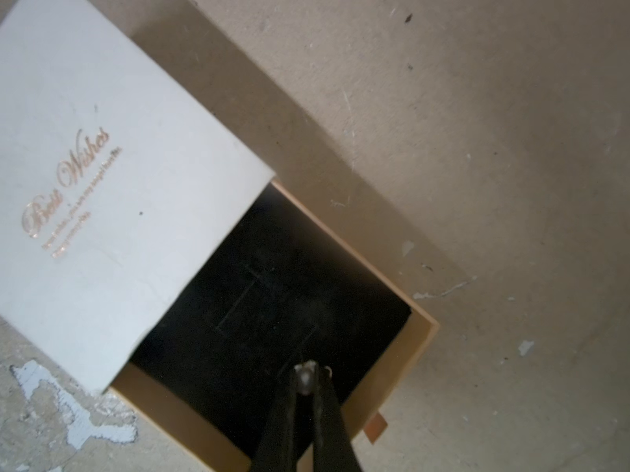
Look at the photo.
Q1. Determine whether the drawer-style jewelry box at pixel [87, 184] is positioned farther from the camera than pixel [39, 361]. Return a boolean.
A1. False

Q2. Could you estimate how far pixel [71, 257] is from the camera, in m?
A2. 0.081 metres.

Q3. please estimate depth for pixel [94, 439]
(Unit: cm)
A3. 12.0 centimetres.

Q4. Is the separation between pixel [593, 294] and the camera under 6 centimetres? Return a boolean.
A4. False

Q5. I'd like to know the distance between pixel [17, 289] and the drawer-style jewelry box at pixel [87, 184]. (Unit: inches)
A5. 1.6 inches.

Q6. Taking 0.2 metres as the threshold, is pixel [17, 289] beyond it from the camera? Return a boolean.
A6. False

